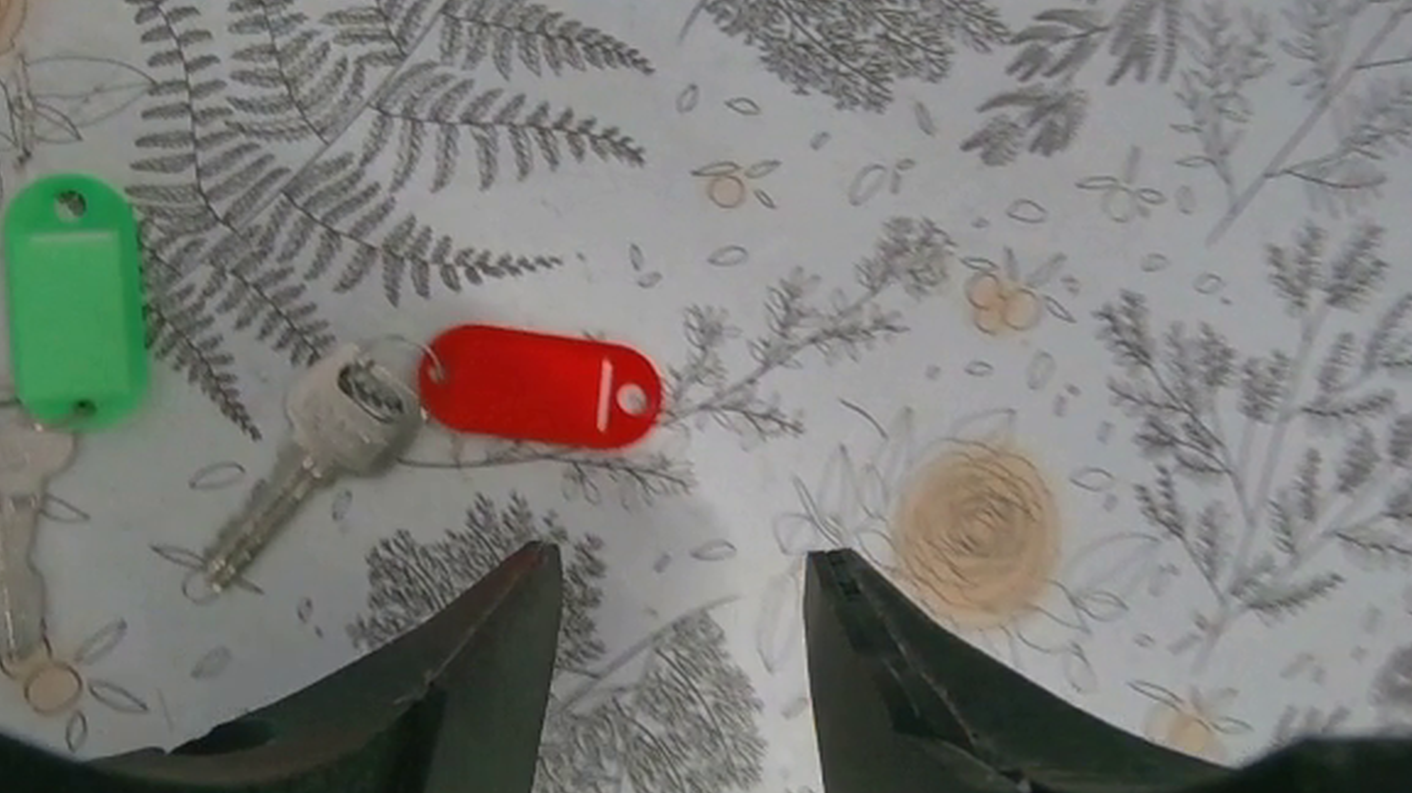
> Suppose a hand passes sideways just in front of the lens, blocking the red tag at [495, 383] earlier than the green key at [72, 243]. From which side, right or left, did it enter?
Right
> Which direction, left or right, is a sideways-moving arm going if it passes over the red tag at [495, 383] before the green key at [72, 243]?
Left
